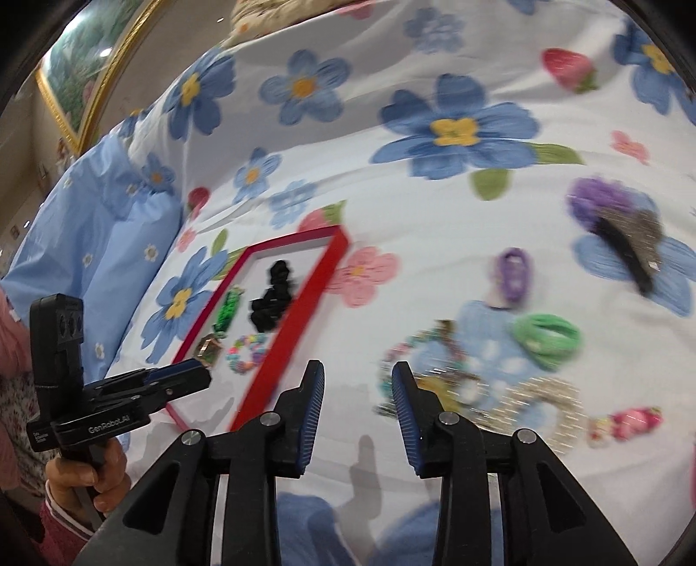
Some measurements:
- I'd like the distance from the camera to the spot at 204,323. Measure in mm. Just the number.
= 368
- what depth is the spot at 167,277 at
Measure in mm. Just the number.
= 562
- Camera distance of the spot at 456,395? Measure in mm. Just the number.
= 166
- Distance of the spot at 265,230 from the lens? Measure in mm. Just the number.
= 469
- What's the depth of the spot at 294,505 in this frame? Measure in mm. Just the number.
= 137
